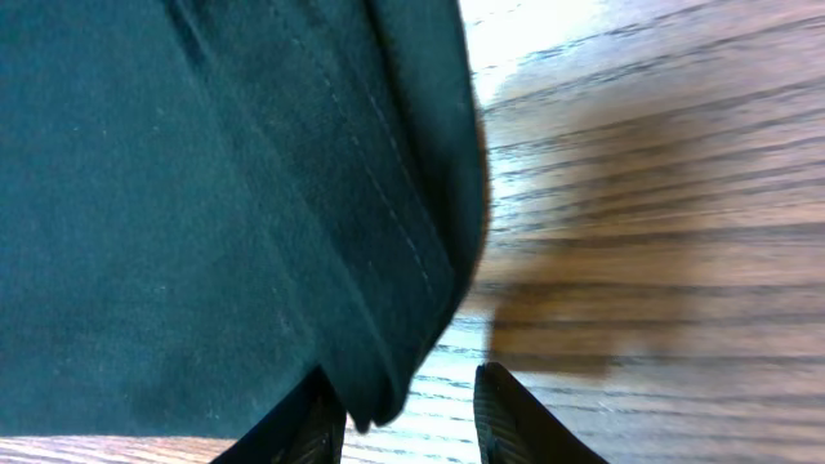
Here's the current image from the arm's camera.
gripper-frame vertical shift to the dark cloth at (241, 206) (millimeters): 31 up
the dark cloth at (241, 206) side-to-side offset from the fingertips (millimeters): 44 left
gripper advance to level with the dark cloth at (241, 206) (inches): 1.2
